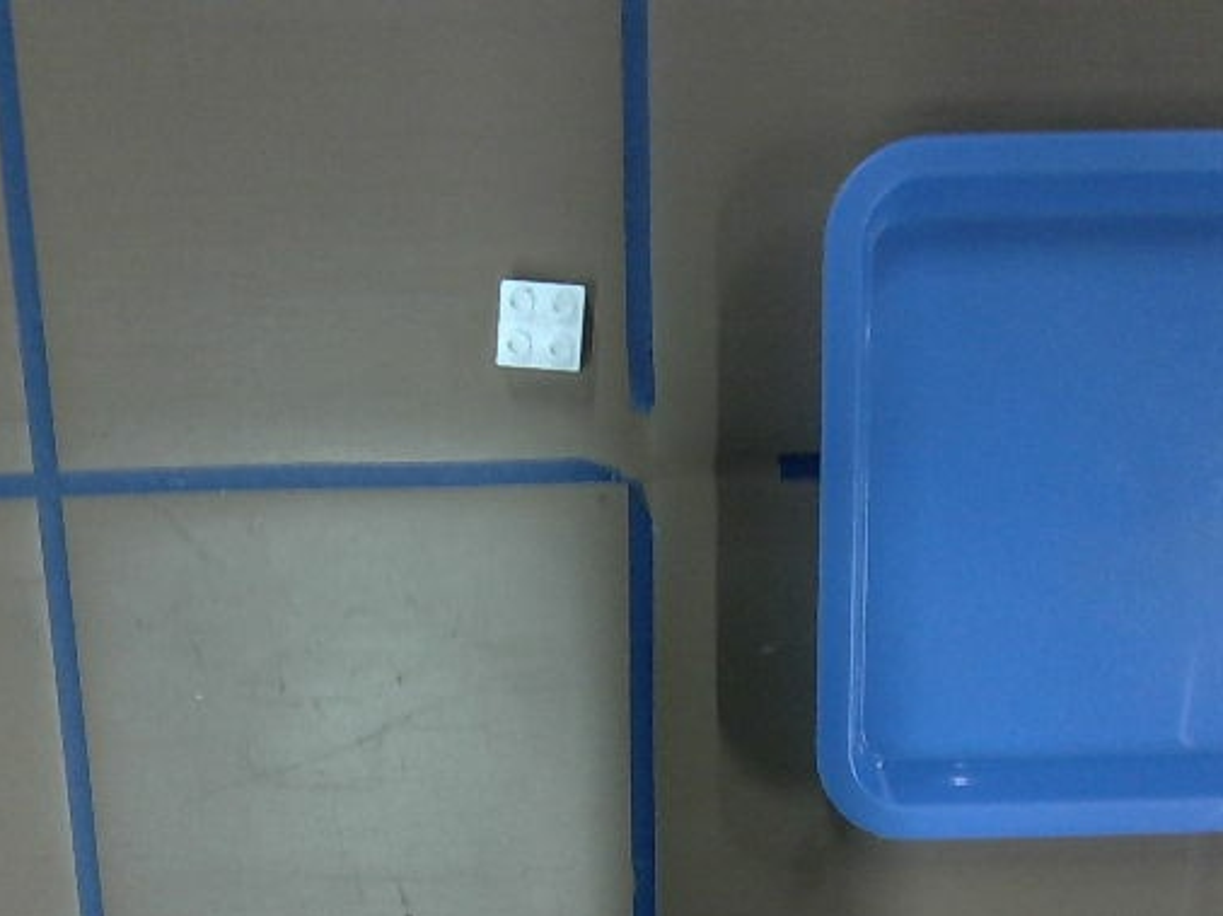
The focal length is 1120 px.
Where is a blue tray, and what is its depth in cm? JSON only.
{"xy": [1084, 634], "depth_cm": 46.6}
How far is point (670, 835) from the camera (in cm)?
48.4
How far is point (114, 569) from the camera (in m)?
0.463
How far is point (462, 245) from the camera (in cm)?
43.9
